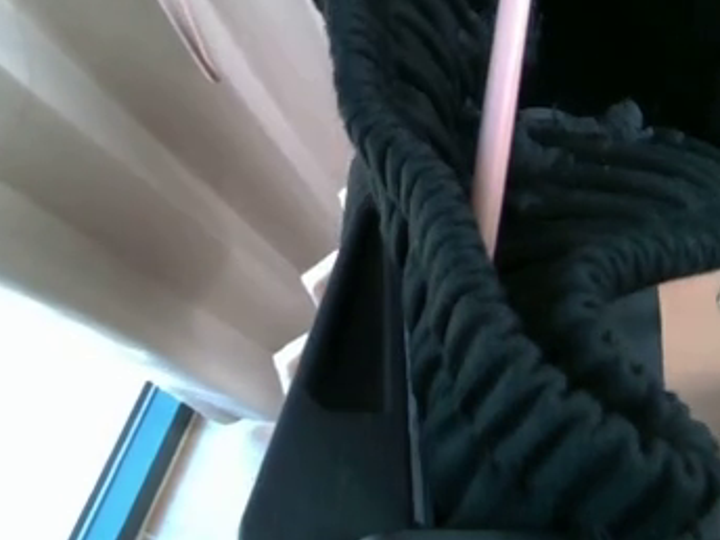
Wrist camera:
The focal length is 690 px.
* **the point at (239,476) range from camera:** 135.4 cm.
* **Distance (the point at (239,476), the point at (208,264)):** 49.1 cm.
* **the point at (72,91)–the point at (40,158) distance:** 8.7 cm.
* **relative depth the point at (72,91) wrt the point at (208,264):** -28.0 cm.
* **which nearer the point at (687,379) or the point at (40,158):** The point at (40,158).
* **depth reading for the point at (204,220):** 103.0 cm.
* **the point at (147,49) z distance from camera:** 88.1 cm.
